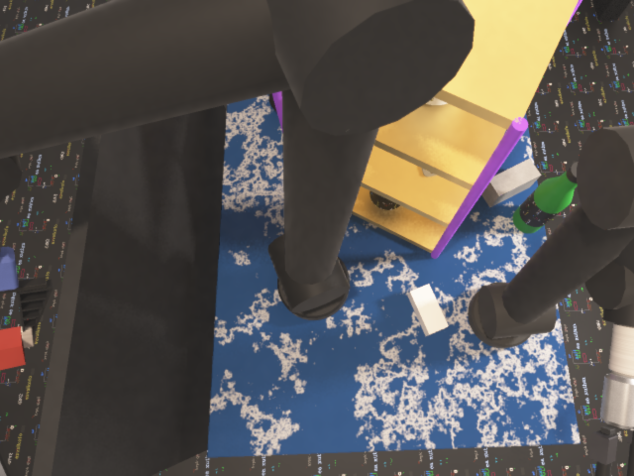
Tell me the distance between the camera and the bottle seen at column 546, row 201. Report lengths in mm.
782
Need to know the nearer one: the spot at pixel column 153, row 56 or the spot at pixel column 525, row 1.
spot at pixel column 153, row 56
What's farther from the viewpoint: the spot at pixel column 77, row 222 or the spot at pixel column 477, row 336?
spot at pixel column 477, row 336
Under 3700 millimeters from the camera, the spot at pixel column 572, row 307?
Yes
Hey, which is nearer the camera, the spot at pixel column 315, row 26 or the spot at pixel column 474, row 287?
spot at pixel column 315, row 26
